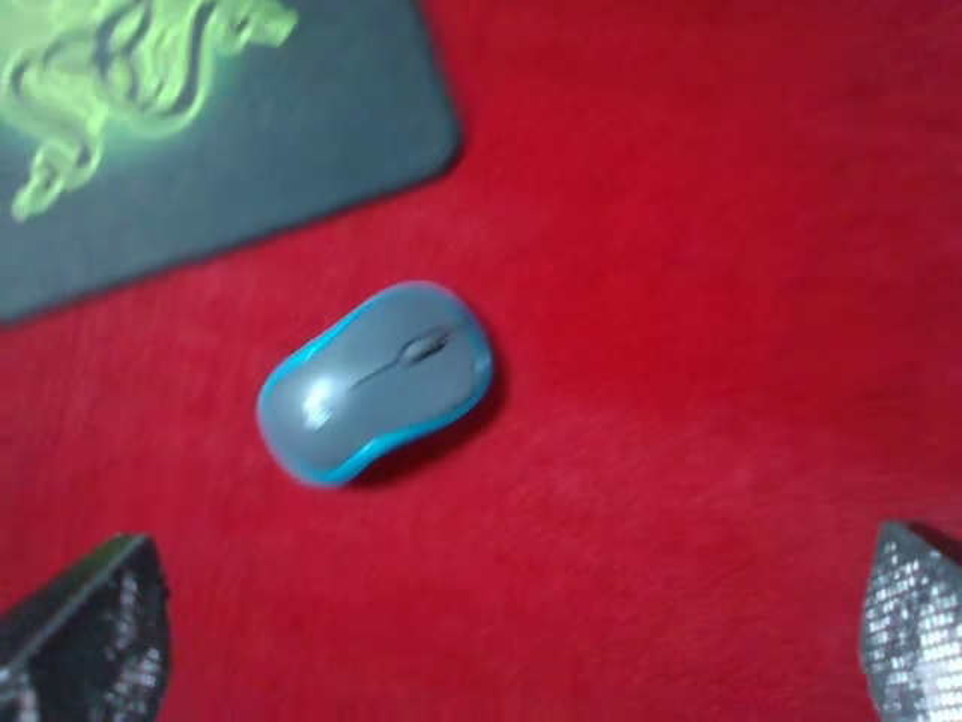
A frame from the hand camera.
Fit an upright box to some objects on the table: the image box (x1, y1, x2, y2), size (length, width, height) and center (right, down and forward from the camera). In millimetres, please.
gray blue computer mouse: [257, 281, 493, 486]; [92, 57, 39]; [-41, 10, 369] mm

